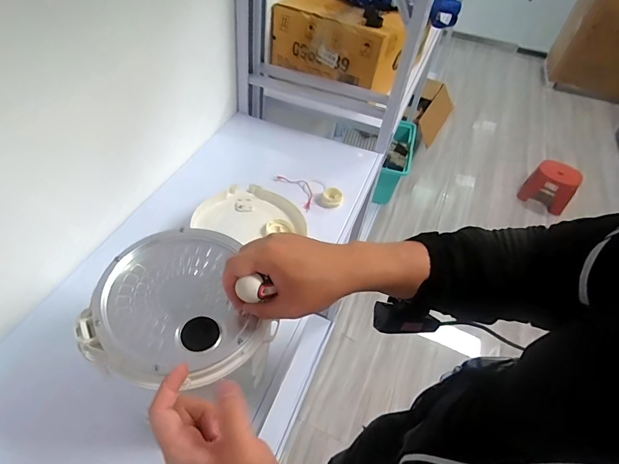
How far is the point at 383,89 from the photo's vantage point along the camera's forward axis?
1.226 meters

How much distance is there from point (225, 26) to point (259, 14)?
119 millimetres

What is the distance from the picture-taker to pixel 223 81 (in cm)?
102.3

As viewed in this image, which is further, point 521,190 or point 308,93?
point 521,190

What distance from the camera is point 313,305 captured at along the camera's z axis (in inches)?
15.43

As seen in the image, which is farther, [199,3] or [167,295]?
[199,3]

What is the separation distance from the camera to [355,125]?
1.148 metres

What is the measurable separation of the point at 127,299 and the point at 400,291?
300 mm

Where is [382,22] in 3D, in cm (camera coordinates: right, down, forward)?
(19.6, -56.8, 109.6)

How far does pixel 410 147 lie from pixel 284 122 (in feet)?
3.765

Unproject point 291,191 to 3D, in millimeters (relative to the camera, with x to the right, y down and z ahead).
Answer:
(-41, -90, 888)

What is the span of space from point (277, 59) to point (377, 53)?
11.79 inches

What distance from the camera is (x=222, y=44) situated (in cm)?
96.4

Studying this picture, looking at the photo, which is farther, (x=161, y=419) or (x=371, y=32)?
(x=371, y=32)

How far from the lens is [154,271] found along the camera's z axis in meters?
0.460

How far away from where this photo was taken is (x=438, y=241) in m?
0.430

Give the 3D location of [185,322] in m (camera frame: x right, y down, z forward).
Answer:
(-0.135, 0.099, 0.419)

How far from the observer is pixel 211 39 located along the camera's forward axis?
3.085ft

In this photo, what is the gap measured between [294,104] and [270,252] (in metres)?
0.879

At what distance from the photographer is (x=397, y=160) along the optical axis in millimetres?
2055

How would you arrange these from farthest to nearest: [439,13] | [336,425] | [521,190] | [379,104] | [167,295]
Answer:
[521,190], [336,425], [439,13], [379,104], [167,295]

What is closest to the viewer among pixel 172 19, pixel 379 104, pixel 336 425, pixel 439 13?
pixel 172 19

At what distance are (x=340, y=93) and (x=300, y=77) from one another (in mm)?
134
